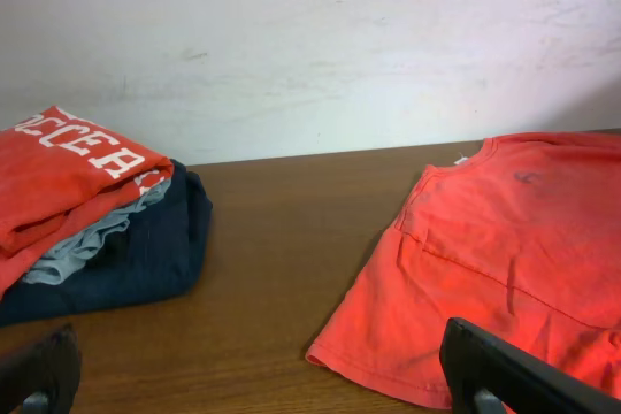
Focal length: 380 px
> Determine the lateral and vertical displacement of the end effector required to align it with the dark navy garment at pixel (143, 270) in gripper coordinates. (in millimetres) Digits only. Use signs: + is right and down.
[-108, 126]
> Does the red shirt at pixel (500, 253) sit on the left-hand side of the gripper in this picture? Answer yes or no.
no
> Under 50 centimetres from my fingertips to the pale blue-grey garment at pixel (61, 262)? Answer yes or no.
yes
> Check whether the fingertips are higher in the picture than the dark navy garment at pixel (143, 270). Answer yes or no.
no
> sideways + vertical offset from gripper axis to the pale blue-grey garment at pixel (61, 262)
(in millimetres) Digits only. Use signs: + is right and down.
[-171, 108]
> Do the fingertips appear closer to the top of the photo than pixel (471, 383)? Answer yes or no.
yes
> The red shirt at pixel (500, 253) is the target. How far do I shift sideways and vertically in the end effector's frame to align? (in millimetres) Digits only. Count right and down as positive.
[241, 135]
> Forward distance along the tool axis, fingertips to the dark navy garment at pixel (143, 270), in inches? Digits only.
8.1
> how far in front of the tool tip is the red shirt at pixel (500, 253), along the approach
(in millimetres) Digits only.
248
